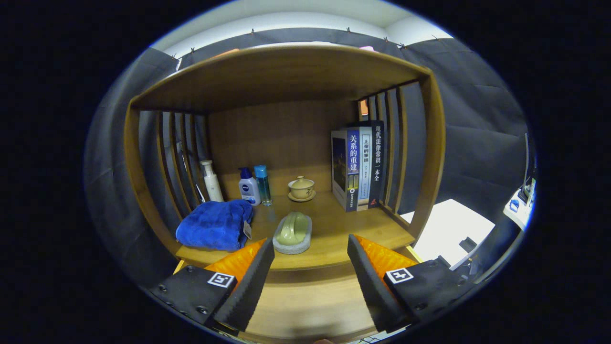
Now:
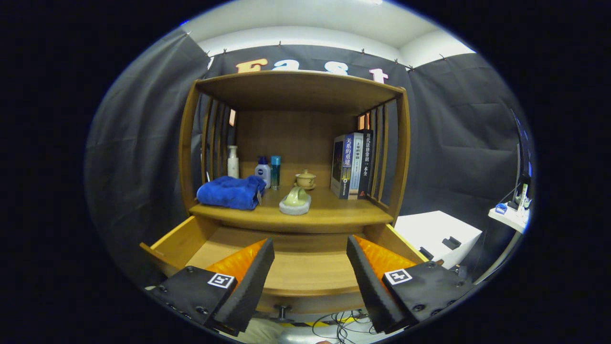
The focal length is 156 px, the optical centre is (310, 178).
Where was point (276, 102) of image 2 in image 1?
[246, 96]
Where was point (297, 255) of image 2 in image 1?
[306, 289]
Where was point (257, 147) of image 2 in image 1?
[236, 155]
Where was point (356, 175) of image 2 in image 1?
[366, 182]
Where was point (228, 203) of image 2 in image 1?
[212, 246]
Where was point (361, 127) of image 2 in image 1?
[363, 115]
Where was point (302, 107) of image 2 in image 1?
[284, 96]
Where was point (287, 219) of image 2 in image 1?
[285, 261]
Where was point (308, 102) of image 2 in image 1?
[290, 90]
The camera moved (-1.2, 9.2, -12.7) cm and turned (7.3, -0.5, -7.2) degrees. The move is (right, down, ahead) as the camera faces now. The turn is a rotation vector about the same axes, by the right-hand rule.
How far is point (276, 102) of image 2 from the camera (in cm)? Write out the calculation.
Match in image 1: (246, 96)
Lens distortion: too large to triangulate
Depth ≈ 49.7 cm
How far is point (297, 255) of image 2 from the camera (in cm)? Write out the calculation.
Match in image 1: (306, 289)
Lens distortion: too large to triangulate
Depth ≈ 35.9 cm
